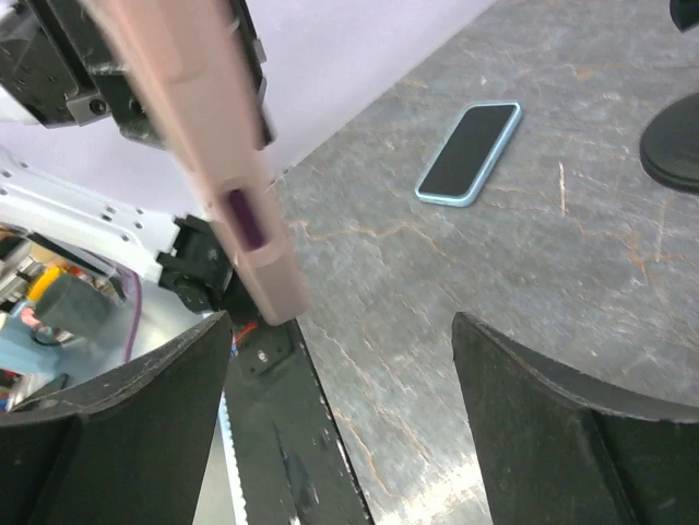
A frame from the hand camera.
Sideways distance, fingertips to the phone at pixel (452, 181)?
12.3 cm right, more or less.
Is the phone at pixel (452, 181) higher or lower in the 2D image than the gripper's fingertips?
In the 2D image, the phone at pixel (452, 181) appears higher than the gripper's fingertips.
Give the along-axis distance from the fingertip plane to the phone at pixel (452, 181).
Approx. 30.3 cm.
